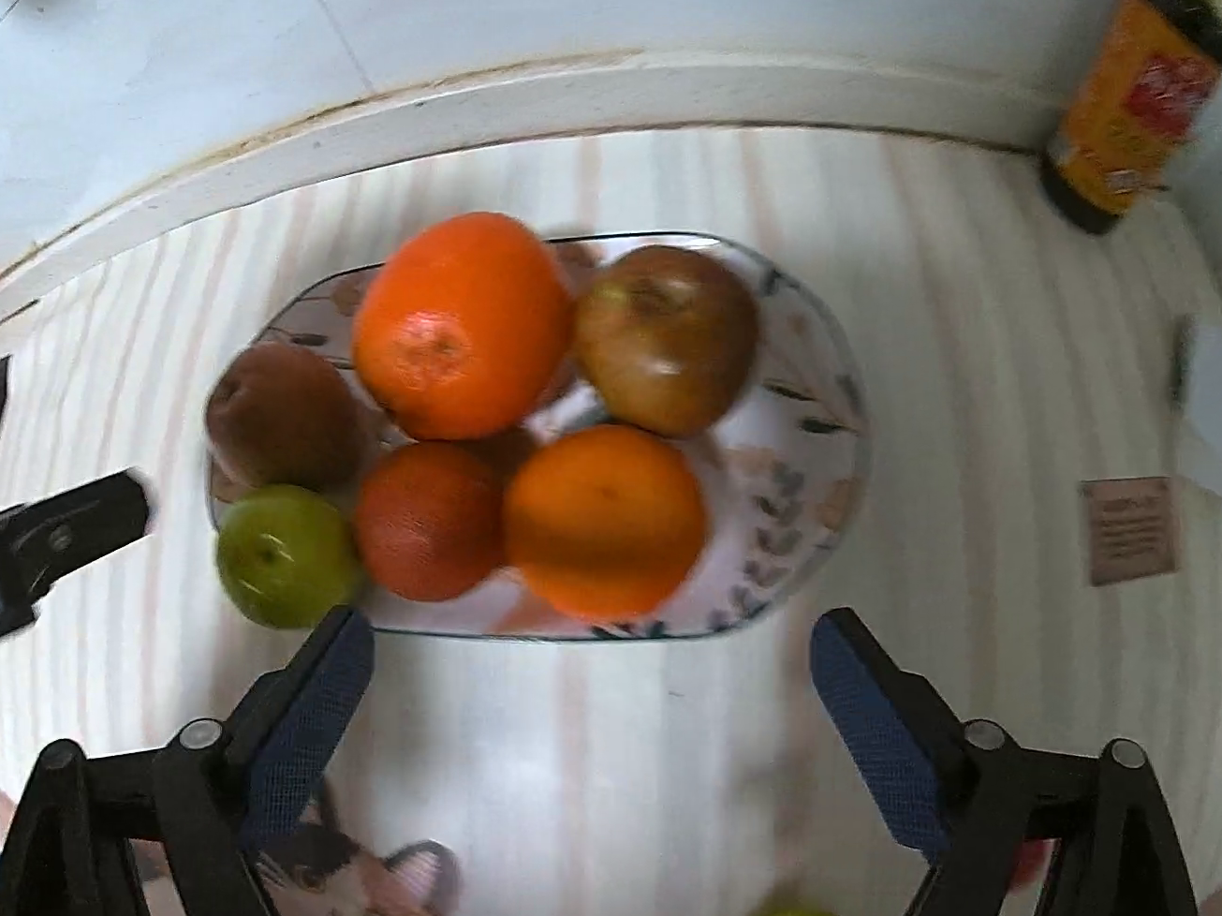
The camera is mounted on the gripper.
How wide do my fingers need to spread to hold the orange @ (465, 317) (mm)? 77
Find the real distance, not the image one, between the flowered plate @ (778, 469) and the green apple @ (284, 554). (in mm) 175
For my depth test, please say which of the flowered plate and the green apple @ (284, 554) is the farther object. flowered plate
